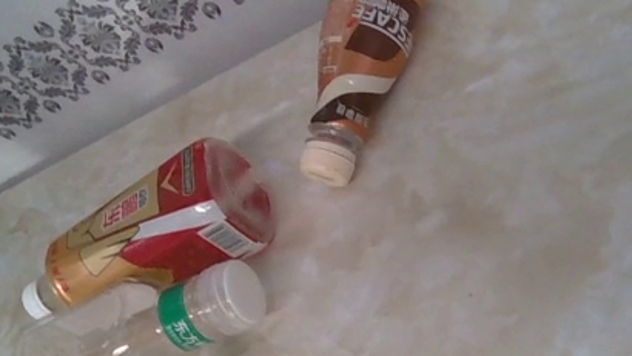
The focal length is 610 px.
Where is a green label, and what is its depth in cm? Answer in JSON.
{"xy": [182, 332], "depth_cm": 33.6}
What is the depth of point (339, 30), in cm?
36.3
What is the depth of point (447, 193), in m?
0.341
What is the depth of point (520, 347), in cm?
28.3
